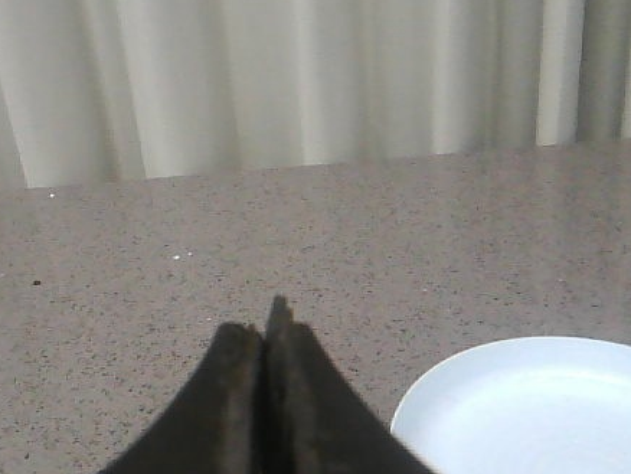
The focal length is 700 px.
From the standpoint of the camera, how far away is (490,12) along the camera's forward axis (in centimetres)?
68.7

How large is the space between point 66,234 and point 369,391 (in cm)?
35.8

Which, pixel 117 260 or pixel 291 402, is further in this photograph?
pixel 117 260

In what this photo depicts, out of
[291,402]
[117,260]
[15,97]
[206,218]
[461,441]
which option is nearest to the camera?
[291,402]

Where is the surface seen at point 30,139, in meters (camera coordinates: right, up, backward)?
(-0.297, 0.102, -0.720)

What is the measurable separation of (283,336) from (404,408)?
0.28m

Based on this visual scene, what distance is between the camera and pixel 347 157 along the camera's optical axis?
75.2 cm

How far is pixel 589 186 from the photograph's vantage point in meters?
0.64

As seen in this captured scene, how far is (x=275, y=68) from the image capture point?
0.70 meters

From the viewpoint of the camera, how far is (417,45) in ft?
2.29

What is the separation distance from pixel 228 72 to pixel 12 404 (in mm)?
410

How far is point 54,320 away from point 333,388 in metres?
0.46

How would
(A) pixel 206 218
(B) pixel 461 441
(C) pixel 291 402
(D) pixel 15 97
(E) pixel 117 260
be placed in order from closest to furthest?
1. (C) pixel 291 402
2. (B) pixel 461 441
3. (E) pixel 117 260
4. (A) pixel 206 218
5. (D) pixel 15 97

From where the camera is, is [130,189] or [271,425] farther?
[130,189]

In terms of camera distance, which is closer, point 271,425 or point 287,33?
point 271,425

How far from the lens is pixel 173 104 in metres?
0.71

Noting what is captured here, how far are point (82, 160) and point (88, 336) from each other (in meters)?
0.32

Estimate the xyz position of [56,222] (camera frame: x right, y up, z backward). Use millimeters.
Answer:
(-250, 14, -670)

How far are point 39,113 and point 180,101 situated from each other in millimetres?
148

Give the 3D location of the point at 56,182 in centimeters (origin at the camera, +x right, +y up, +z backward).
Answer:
(-28.0, 5.9, -75.0)

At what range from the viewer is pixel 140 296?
1.757 feet

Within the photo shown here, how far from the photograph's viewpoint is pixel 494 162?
0.71 meters

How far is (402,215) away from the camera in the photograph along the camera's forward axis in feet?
2.04
